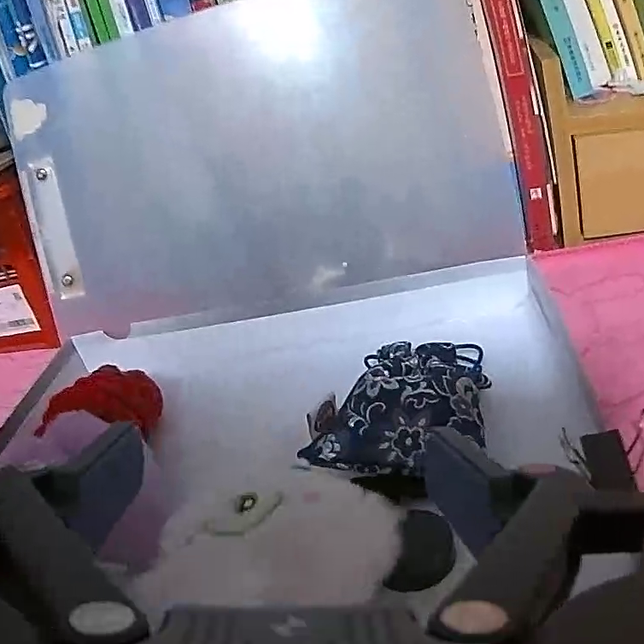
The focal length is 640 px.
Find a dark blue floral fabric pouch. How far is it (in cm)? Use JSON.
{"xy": [401, 414], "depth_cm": 25.4}
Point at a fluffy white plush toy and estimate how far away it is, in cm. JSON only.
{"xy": [271, 541], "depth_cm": 20.4}
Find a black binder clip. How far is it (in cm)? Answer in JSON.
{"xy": [611, 453], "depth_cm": 19.9}
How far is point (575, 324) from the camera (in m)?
0.33
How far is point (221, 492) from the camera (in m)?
0.23
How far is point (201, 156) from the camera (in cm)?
40.7
